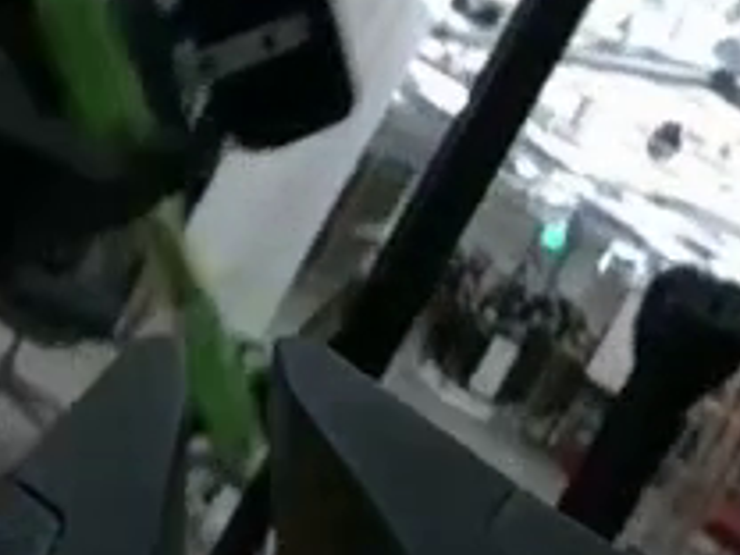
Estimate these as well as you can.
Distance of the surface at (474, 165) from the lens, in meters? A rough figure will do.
roughly 0.81 m
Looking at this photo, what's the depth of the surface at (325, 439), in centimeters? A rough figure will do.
roughly 9 cm
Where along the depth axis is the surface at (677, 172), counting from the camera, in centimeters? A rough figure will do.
roughly 565 cm
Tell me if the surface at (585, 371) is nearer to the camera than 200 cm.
no
